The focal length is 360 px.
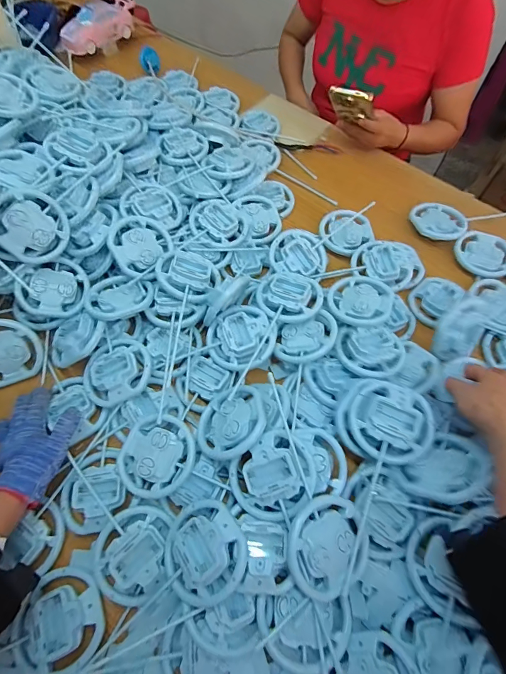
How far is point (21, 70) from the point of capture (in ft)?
2.383

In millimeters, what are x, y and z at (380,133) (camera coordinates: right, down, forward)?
(275, -440, 782)

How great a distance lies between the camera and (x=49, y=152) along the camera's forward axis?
60.2cm

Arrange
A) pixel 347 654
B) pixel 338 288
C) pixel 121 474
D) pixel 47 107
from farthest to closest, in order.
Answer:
pixel 47 107
pixel 338 288
pixel 121 474
pixel 347 654

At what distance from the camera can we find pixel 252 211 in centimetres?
69.8

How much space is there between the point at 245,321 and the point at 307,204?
1.176 feet

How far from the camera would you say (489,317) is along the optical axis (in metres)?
0.605

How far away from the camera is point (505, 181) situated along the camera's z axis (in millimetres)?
1137

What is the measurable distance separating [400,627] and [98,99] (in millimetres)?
1062

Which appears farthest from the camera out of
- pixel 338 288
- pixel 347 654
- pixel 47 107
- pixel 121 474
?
pixel 47 107

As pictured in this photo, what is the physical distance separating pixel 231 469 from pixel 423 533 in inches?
9.54

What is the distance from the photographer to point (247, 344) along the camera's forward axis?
0.524 meters

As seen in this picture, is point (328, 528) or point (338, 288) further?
point (338, 288)

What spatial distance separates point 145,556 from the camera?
17.10 inches

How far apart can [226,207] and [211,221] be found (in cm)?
4.6

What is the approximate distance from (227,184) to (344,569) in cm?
66.0

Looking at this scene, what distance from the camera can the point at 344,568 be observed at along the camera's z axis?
0.409 m

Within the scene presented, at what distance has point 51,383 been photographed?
54.6cm

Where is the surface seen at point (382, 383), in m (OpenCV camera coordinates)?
(0.176, 0.064, 0.492)

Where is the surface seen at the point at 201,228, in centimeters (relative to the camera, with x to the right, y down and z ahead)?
(-9.2, -19.4, 64.9)

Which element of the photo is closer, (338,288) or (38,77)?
(338,288)

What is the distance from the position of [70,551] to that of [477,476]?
0.513 meters

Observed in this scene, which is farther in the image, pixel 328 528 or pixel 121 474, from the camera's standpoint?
pixel 121 474
